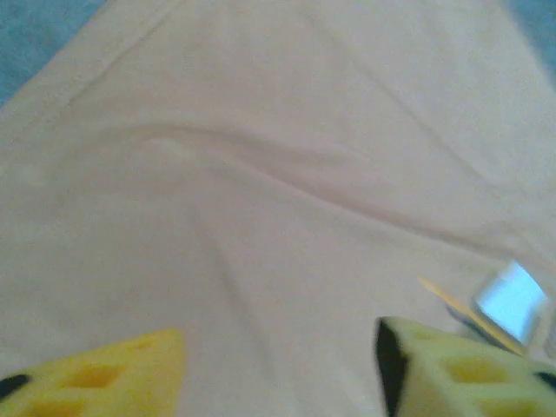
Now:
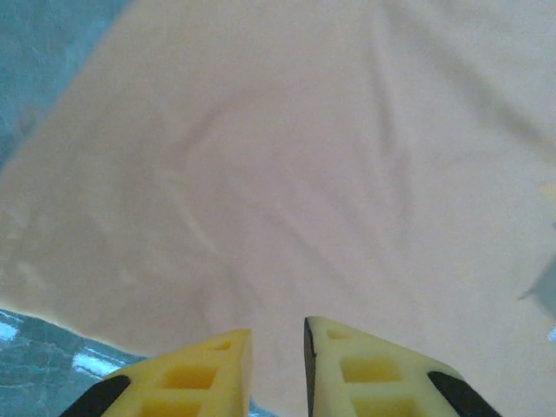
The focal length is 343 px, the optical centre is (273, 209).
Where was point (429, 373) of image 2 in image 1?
on the gripper
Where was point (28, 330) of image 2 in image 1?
out of view
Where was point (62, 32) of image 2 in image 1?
out of view
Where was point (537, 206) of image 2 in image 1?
[415, 316]
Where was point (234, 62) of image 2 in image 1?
[15, 278]
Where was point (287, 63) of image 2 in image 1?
[82, 262]
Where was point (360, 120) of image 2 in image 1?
[183, 293]
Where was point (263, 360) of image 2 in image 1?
out of view
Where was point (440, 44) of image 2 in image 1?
[264, 194]
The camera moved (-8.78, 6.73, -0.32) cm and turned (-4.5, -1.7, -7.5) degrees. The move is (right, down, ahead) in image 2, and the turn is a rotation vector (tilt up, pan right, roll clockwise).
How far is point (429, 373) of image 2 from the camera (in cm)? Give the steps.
In image 1: it moves with the camera, so can't triangulate
Depth: about 6.2 cm
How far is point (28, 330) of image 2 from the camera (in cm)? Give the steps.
In image 1: out of view, so can't triangulate
Depth: about 13.5 cm
